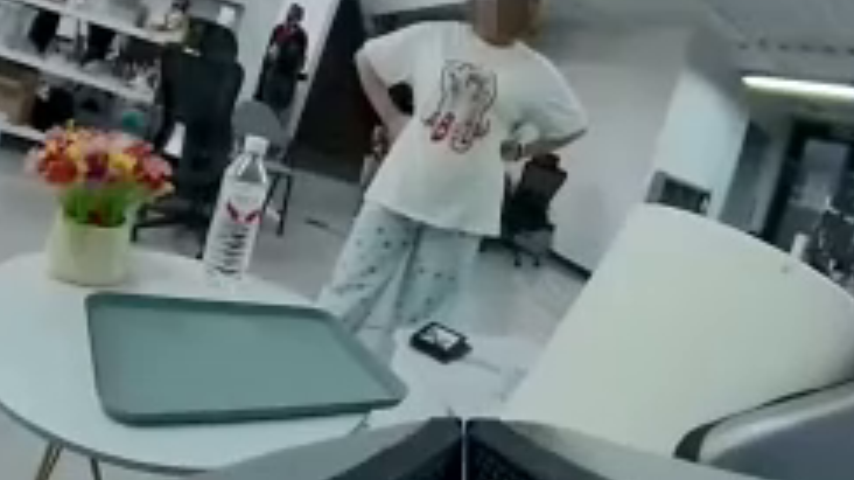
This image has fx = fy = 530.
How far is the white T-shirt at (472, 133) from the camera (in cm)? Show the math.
Real span ~ 60.9 cm
Endpoints: (472, 33), (472, 232)
Apparent span = 232 - 33 = 199 px
Depth = focal length * real span / apparent span = 530 * 60.9 / 199 = 162.2 cm
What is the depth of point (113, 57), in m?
3.450
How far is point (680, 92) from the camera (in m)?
4.865
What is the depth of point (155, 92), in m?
2.982
